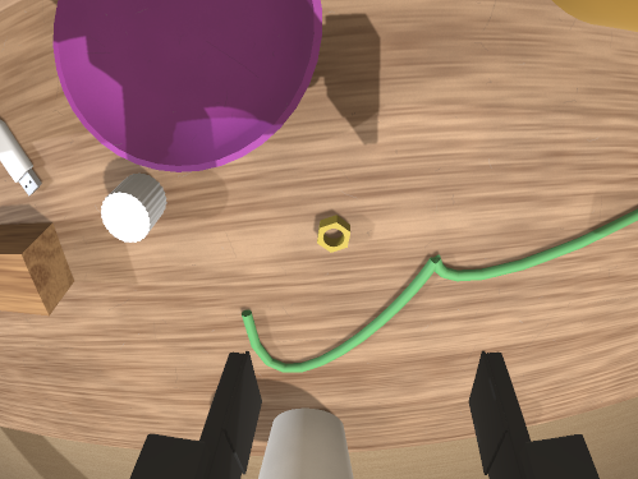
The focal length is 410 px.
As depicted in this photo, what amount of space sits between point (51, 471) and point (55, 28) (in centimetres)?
287.3

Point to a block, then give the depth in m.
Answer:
(12,267), 0.195 m

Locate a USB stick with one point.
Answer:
[12, 155]

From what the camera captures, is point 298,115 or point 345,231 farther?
point 345,231

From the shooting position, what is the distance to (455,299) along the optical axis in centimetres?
24.0

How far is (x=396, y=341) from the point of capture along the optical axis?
0.851 ft

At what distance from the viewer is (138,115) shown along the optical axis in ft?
0.571

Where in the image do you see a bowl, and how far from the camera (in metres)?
(187, 44), 0.164 metres

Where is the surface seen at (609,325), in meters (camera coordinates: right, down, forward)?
(0.222, 0.067, 0.252)

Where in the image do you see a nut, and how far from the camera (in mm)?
[336,242], 216 mm

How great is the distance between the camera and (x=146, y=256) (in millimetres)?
230

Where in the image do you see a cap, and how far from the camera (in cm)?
(133, 207), 18.6 cm

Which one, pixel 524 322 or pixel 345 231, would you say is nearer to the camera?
pixel 345 231

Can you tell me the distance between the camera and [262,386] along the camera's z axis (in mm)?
288

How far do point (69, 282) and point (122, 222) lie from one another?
90 millimetres

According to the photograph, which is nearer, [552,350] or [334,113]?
[334,113]

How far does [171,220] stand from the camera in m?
0.217

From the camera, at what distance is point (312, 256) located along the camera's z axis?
8.89 inches

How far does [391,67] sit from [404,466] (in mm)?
1776

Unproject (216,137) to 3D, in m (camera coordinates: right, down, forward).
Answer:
(-0.046, -0.046, 0.175)

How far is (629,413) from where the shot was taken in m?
1.415

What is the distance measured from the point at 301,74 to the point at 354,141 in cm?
5.0
